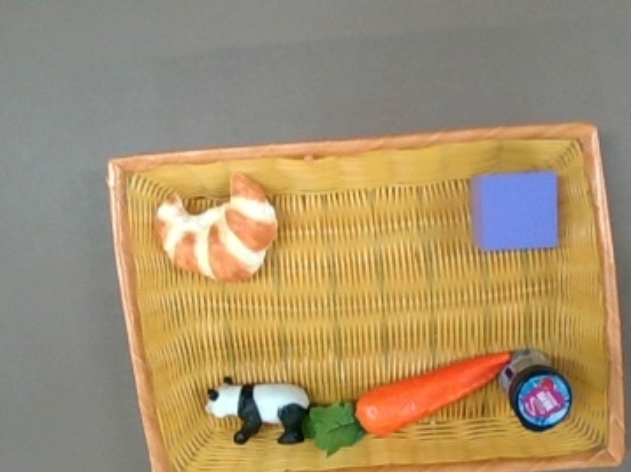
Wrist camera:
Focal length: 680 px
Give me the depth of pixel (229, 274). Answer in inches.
22.9

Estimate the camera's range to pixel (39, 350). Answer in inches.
25.6

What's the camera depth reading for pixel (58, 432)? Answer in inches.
25.6

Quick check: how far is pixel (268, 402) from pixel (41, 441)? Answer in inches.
8.9

